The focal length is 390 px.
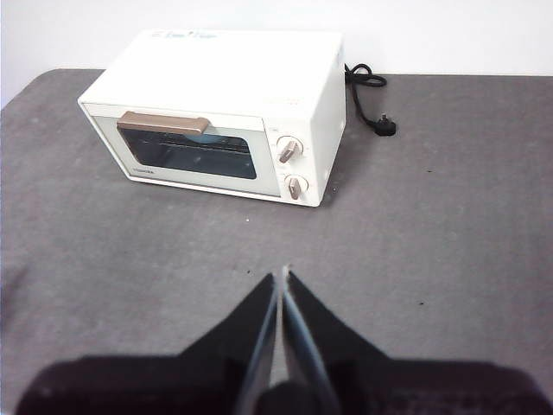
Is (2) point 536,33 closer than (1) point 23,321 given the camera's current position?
No

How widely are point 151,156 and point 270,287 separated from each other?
58.5 cm

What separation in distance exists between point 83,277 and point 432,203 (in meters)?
0.565

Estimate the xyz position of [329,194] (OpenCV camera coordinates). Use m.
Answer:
(0.079, -0.021, 0.662)

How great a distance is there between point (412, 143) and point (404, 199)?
13.5 cm

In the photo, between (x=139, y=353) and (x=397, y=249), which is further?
(x=397, y=249)

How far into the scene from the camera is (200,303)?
0.565m

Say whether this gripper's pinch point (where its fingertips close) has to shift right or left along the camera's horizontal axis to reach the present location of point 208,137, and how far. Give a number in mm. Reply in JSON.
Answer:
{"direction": "left", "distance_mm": 109}

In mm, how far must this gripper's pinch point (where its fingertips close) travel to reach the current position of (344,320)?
415

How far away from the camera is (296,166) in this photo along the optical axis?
1.807ft

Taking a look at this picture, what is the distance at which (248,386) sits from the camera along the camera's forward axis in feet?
0.252

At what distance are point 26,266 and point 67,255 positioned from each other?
70mm

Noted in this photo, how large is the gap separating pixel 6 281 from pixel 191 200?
32.1 centimetres

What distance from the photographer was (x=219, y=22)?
83.5 cm

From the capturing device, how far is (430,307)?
517mm

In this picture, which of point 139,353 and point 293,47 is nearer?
point 139,353

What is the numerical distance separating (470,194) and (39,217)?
2.458 feet

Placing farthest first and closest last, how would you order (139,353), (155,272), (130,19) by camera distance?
(130,19)
(155,272)
(139,353)

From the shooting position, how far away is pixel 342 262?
57.7 cm

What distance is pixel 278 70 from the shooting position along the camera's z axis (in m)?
0.550

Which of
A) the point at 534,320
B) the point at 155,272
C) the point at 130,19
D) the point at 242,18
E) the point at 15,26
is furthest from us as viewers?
the point at 15,26

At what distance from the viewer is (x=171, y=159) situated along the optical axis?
0.638m

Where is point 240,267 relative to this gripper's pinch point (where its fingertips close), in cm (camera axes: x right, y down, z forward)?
(-6.5, 6.8, 46.1)

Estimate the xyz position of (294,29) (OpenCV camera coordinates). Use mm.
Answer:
(22, -368, 816)

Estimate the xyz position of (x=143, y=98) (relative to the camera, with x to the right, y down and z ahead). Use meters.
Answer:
(-0.196, -0.151, 0.549)

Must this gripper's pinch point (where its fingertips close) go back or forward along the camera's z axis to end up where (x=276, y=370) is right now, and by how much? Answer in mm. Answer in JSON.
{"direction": "forward", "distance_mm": 356}

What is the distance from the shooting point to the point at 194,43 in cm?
62.8
